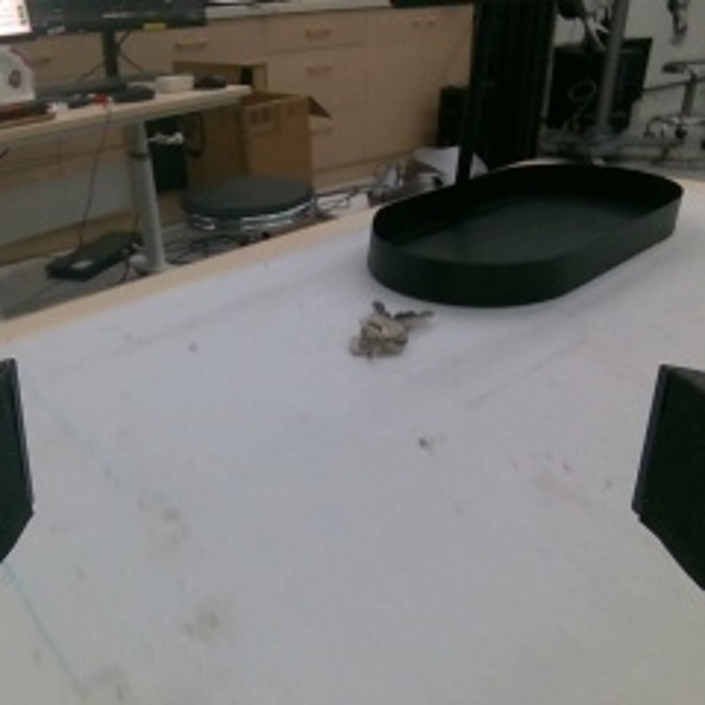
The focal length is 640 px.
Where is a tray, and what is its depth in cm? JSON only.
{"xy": [524, 227], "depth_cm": 53.2}
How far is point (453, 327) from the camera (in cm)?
38.2
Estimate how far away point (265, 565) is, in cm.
22.8
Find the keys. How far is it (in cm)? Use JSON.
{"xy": [383, 327], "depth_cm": 37.7}
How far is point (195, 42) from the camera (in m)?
2.467
